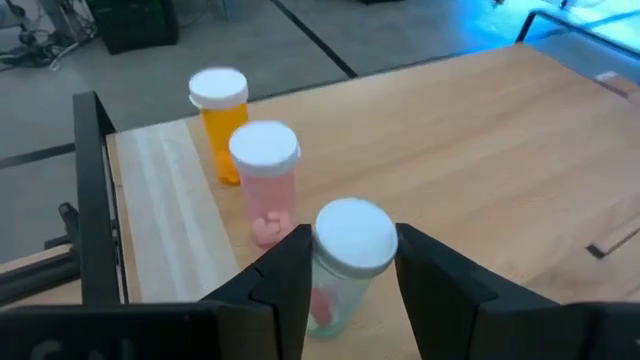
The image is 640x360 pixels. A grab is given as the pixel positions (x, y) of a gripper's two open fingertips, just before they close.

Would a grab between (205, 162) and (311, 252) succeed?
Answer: Yes

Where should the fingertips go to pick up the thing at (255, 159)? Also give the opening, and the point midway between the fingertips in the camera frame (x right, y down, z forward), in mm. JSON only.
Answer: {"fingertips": [[207, 164], [339, 219]], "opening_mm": 70, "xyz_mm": [-25, 3, 148]}

